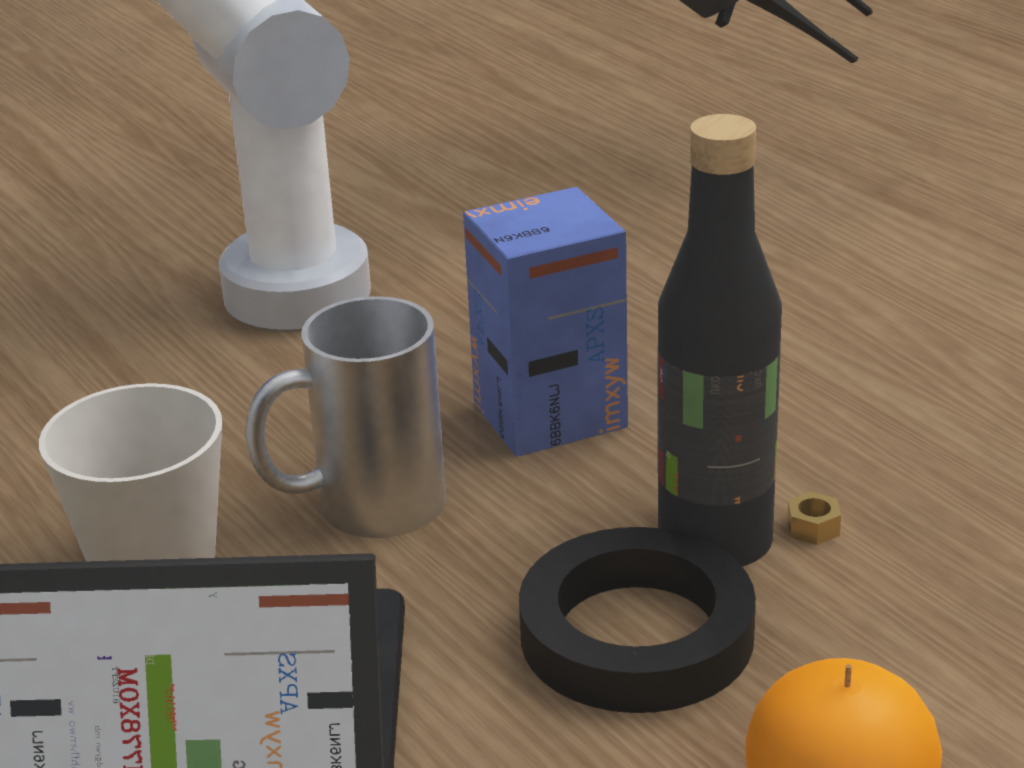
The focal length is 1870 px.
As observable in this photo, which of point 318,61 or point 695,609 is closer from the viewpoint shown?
point 695,609

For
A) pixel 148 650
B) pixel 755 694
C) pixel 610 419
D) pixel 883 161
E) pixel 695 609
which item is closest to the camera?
pixel 148 650

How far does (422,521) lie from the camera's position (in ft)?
3.27

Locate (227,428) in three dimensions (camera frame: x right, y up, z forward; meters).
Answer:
(-0.165, -0.026, 1.090)

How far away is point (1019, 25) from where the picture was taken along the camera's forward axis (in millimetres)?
1587

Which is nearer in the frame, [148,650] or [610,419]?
[148,650]

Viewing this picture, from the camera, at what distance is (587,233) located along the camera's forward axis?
3.300ft

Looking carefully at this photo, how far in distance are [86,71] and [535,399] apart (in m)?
0.72

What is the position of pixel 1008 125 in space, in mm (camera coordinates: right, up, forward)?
(374, 195, 1412)

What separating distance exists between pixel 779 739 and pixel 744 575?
162 millimetres

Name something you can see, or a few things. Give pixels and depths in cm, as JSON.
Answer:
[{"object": "mug", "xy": [364, 417], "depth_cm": 95.2}, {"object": "nut", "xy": [814, 518], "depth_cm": 96.6}]

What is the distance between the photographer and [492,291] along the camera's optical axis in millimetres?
1021

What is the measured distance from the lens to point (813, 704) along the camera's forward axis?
0.76 meters

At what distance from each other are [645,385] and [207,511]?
11.58 inches

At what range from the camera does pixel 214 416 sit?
0.95 metres

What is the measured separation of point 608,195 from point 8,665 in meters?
0.76

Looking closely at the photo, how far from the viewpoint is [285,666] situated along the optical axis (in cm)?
64.8

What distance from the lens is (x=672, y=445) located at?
92.9 centimetres
